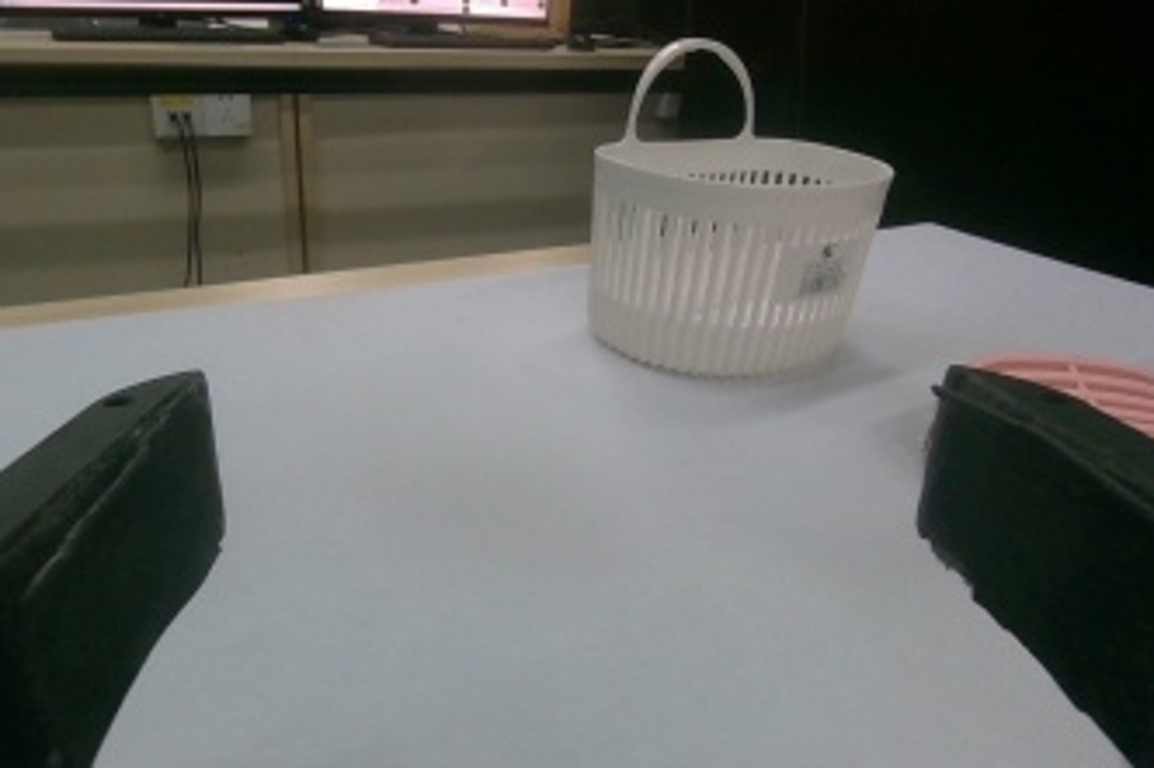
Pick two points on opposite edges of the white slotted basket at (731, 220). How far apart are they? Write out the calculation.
Actual size: about 14.2 cm
Edges: (595, 176), (864, 259)
Size in the image = sqrt((864 - 595)^2 + (259 - 176)^2) = 282 px
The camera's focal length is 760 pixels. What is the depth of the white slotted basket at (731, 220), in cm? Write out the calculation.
Depth = focal length * actual size / size in the image = 760 * 14.2 / 282 = 38.3 cm
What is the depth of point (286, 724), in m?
0.197
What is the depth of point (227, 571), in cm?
24.7
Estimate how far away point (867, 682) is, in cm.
21.7
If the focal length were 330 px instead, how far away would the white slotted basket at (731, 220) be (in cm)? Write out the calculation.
Depth = focal length * actual size / size in the image = 330 * 14.2 / 282 = 16.6 cm
